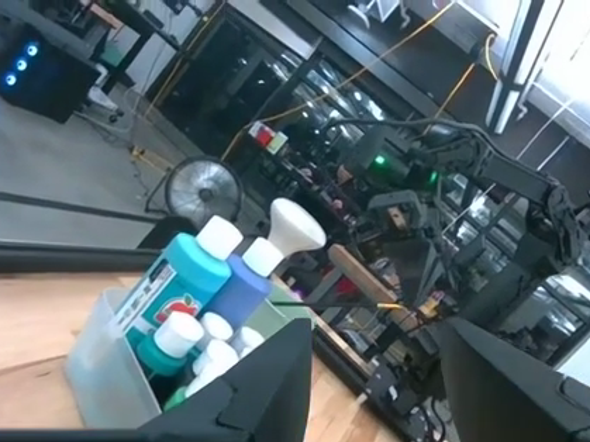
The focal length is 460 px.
Input: How far to the left or right of where the gripper is pointing is the bottle at (187,275)? Tell me briefly.
Output: Close to 120 mm to the left.
Input: How far to the left or right of where the gripper is pointing is the cap at (218,238)? Tell me briefly.
Output: Close to 101 mm to the left.
Input: How far is the cap at (218,238) from where the picture was taken? Tell me briefly.
Output: 334 mm or so.
